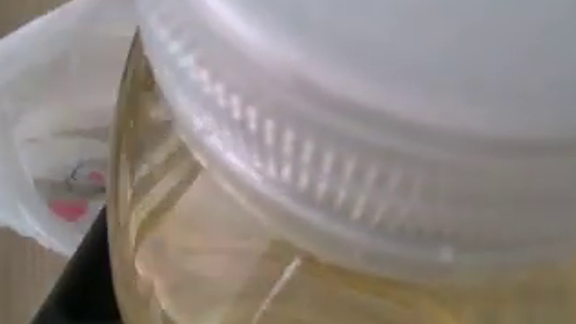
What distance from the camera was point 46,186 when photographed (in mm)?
387

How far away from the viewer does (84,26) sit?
1.266 ft

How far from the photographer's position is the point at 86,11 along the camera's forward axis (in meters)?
0.383

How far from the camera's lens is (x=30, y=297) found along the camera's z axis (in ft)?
1.307
